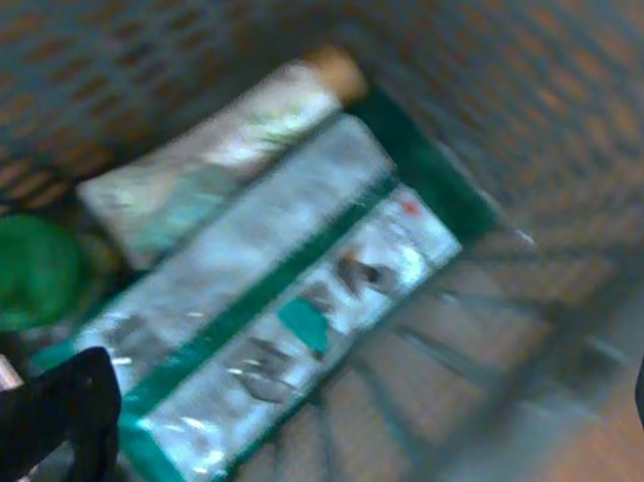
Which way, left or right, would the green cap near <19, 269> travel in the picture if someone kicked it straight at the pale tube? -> right
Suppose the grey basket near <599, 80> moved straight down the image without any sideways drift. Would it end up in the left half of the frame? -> no
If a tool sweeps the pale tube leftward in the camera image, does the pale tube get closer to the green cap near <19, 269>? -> yes
